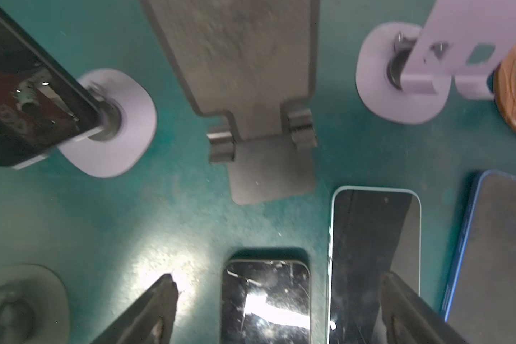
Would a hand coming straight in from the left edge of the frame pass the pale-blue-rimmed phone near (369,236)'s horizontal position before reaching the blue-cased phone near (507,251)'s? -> yes
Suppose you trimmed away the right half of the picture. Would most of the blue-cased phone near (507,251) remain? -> no
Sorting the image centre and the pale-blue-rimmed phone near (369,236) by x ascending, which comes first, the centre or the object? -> the centre
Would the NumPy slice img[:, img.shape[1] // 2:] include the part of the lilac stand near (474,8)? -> yes
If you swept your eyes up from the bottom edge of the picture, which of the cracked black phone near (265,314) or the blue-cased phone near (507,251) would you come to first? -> the cracked black phone
